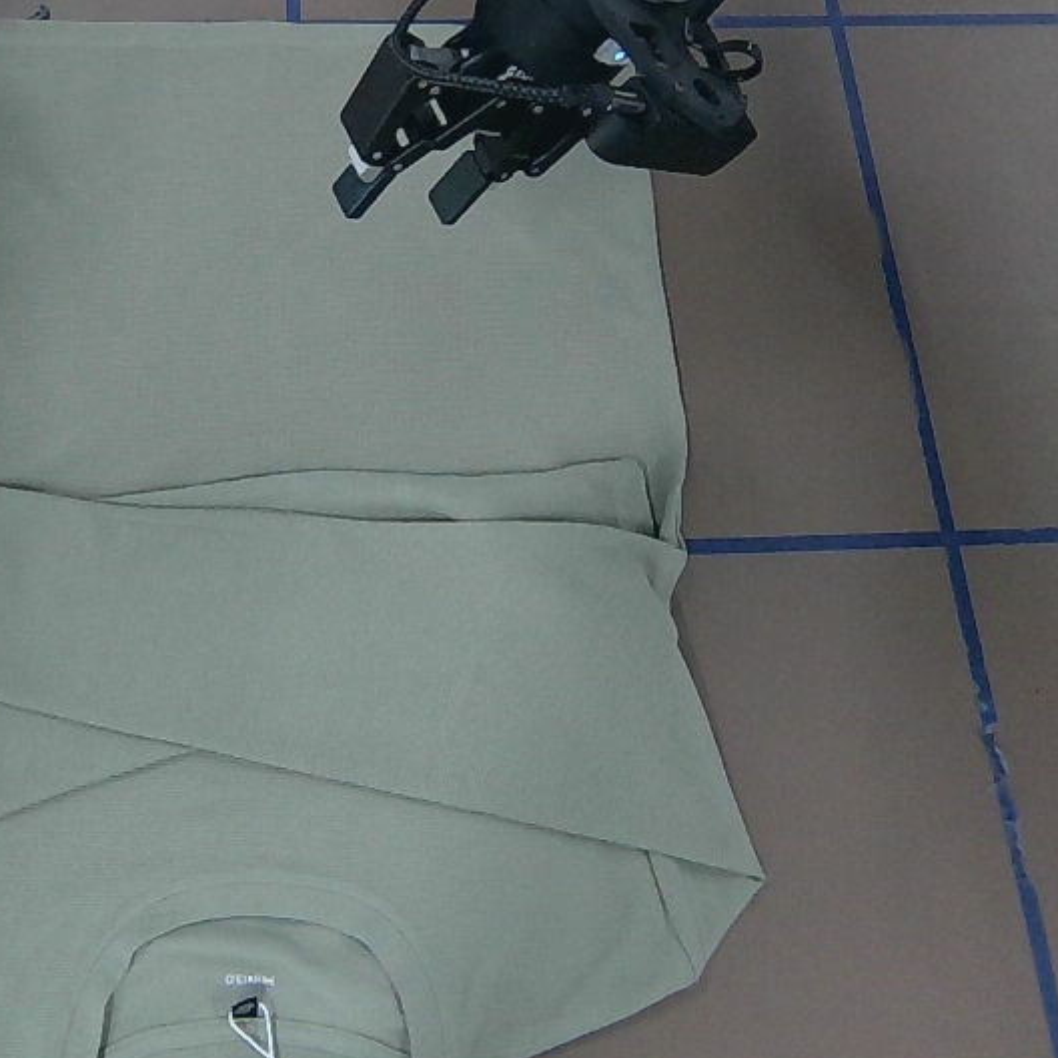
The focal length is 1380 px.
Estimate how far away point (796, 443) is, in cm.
87.8
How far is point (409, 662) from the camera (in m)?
0.800
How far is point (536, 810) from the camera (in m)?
0.774
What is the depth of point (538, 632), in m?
0.811
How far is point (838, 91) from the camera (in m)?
1.000
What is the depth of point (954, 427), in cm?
88.6
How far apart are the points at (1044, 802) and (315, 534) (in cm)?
44.6
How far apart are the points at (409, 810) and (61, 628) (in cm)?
22.5
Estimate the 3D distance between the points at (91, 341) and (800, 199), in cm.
49.2
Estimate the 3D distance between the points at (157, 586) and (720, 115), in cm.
43.1
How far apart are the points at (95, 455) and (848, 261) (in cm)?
51.4
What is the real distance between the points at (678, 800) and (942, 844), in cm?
15.1
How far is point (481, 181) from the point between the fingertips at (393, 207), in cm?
4.7
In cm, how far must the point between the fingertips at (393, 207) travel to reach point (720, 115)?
19.7
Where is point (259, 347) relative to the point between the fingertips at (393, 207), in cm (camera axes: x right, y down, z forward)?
-8.6, 6.9, 17.3
